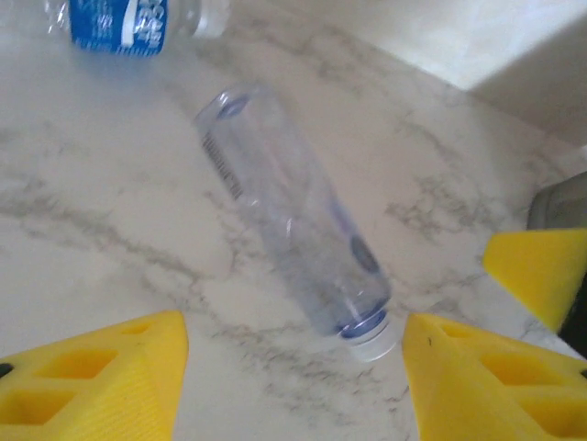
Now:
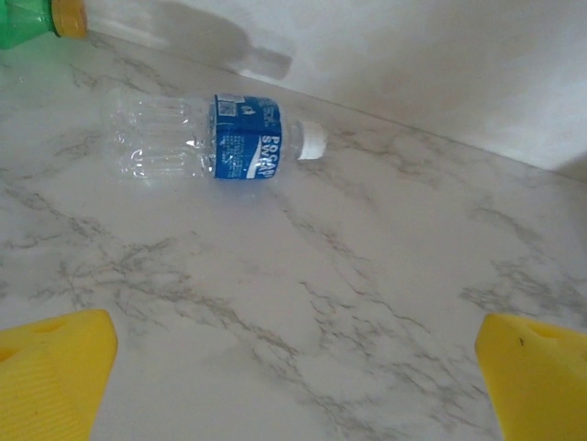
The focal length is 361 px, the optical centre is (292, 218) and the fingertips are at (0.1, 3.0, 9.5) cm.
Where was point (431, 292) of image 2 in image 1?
[356, 208]
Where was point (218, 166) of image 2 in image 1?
[74, 14]
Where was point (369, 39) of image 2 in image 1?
out of view
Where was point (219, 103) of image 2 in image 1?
out of view
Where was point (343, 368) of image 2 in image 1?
[260, 293]
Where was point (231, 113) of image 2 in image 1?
out of view
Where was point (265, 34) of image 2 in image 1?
out of view
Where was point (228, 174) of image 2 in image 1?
[92, 32]
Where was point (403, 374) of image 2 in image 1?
[329, 295]
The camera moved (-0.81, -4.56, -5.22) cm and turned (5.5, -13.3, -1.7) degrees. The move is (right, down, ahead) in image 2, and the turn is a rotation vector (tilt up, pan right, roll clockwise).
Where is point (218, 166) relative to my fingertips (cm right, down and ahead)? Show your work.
In image 1: (74, 14)
Lens distortion: small
Corrected for the turn = (74, 14) rotated by (-5.5, 13.3, 1.7) degrees = (187, 70)
Parallax in y = 70 - 166 = -96 px
Pixels from centre = 70 - 218 = -148 px
Depth = (focal length · move down - pixels from centre · move ahead) / parallax = (361 · (-4.56) - (-148) · (-5.22)) / (-96) = (-1646.16 - 772.56) / (-96) = -2418.72 / (-96) = 25.2 cm
Right of the camera = (x - centre x) · depth / focal length = (218 - 292) · 25.2 / 361 = -5.2 cm
Down from the camera = (y - centre y) · depth / focal length = (166 - 218) · 25.2 / 361 = -3.6 cm
Offset = (right, down, depth) - fingertips = (-5.2, -3.6, 25.2) - (0.1, 3.0, 9.5) = (-5.3, -6.6, 15.7) cm
Between the fingers? no
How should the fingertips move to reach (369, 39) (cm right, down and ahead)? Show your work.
In image 1: out of view, so can't triangulate
Depth ≈ 28.5 cm
Right of the camera ≈ 6.1 cm
Down from the camera ≈ -14.3 cm
Offset = (right, down, depth) - fingertips = (6.1, -14.3, 28.5) - (0.1, 3.0, 9.5) = (6.0, -17.3, 19.0) cm
Between the fingers? no
